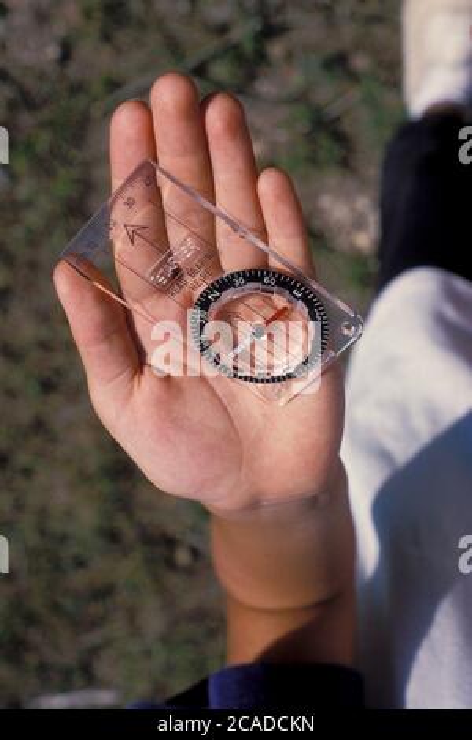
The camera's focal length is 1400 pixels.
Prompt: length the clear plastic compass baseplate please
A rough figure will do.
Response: It measures roughly 10 centimetres.

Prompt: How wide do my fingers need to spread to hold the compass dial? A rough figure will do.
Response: I'd put it at 5 centimetres.

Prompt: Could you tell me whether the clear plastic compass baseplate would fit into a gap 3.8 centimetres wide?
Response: Nope

